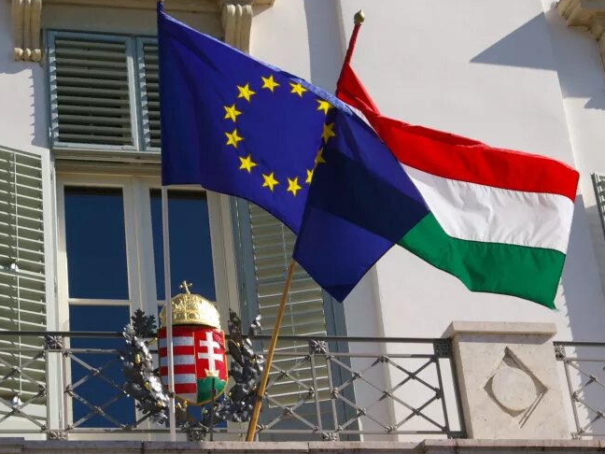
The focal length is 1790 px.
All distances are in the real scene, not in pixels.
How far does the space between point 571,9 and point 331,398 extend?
467 centimetres

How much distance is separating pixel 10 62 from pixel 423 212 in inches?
147

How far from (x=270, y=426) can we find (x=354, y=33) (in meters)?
2.56

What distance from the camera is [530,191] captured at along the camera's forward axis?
11482 mm

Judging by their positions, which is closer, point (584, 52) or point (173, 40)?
point (173, 40)

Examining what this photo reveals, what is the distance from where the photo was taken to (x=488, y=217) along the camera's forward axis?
1134cm

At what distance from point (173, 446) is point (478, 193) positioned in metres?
2.63

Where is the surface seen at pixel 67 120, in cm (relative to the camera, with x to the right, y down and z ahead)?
(-172, -78, 1310)

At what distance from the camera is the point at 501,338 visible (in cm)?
1139

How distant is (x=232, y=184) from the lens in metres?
10.9

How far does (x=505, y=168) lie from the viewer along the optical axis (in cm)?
1149

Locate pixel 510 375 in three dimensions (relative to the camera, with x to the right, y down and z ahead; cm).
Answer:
(132, 94, 1132)

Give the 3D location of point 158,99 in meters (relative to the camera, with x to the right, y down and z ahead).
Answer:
(-1.08, -0.96, 13.41)

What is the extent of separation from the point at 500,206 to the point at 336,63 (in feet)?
9.11

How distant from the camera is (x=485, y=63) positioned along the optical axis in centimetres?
1400

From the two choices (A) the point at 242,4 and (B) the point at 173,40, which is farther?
(A) the point at 242,4

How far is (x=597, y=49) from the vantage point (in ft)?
47.4

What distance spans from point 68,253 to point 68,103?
45.6 inches

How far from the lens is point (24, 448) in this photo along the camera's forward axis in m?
10.1

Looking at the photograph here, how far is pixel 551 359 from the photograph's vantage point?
37.5 feet

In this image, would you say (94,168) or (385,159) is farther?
(94,168)
